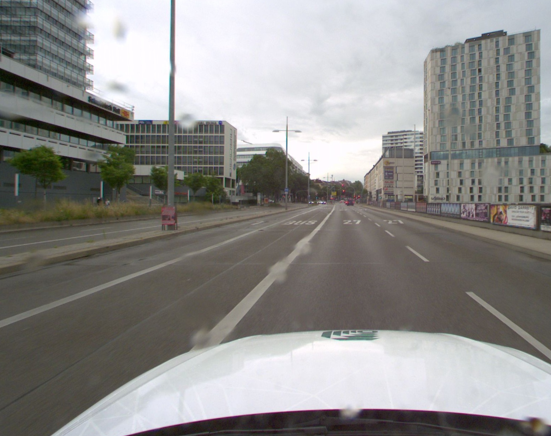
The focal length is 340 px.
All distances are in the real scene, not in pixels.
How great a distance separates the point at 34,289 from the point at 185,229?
1057cm

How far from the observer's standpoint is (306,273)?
7.33 m

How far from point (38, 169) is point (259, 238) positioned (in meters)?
22.6

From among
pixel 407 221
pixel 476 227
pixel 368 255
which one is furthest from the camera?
pixel 407 221

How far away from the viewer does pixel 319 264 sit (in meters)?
8.26

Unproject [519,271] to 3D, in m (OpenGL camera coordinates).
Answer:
(5.09, -1.13, -6.42)

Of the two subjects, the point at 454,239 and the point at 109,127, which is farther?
the point at 109,127

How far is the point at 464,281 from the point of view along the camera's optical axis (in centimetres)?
586

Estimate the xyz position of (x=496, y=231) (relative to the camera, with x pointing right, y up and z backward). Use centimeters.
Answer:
(930, -59, -1305)

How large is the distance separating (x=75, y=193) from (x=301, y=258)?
59.7m

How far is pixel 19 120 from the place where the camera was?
169 ft

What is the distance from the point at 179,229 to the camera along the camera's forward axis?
60.7 feet

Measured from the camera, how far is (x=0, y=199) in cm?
4890

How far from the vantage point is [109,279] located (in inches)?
308

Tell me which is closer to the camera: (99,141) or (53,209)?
(53,209)

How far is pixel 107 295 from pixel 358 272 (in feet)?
14.7

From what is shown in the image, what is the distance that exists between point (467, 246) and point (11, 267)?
12.0 metres

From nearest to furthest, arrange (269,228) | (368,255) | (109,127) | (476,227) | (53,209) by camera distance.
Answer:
(368,255)
(476,227)
(269,228)
(53,209)
(109,127)

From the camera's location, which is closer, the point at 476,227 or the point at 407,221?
the point at 476,227

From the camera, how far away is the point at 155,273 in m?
8.34

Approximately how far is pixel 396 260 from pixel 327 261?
1744 millimetres

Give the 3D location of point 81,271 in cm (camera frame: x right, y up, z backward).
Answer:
(-415, -116, -882)

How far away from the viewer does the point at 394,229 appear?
17.0 metres
